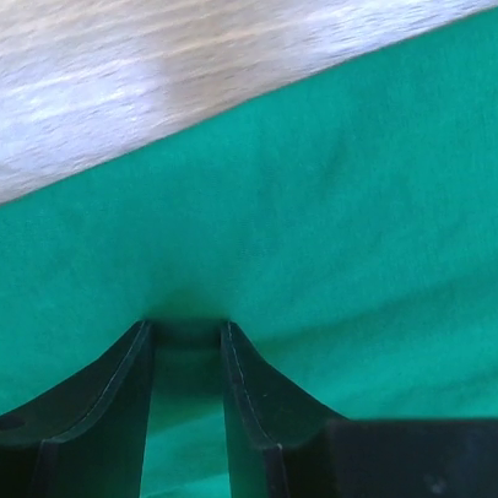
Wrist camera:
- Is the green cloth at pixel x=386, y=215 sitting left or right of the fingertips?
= right
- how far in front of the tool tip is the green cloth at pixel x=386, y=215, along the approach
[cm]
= 2.4
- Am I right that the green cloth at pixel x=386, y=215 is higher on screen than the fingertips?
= yes
